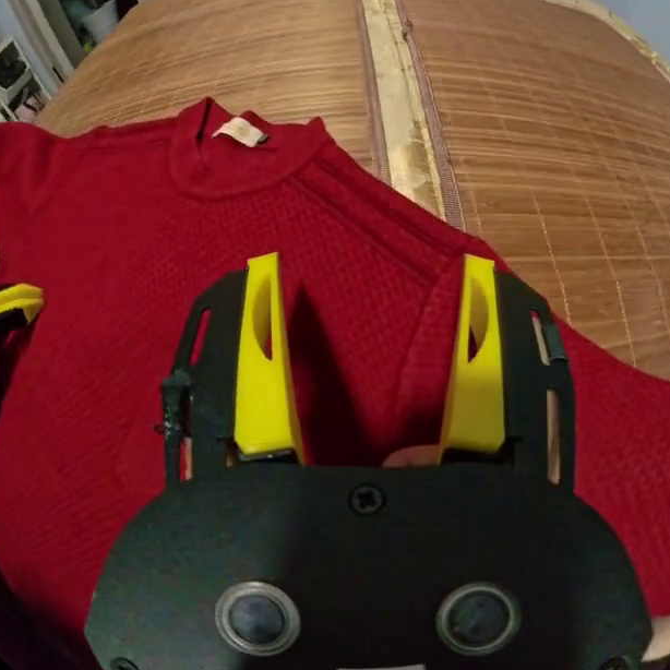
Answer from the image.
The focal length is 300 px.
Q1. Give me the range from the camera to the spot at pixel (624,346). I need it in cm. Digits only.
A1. 18.8

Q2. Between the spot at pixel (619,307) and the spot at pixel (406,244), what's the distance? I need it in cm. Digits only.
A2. 20.7

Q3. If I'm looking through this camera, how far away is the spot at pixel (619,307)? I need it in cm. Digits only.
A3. 19.5

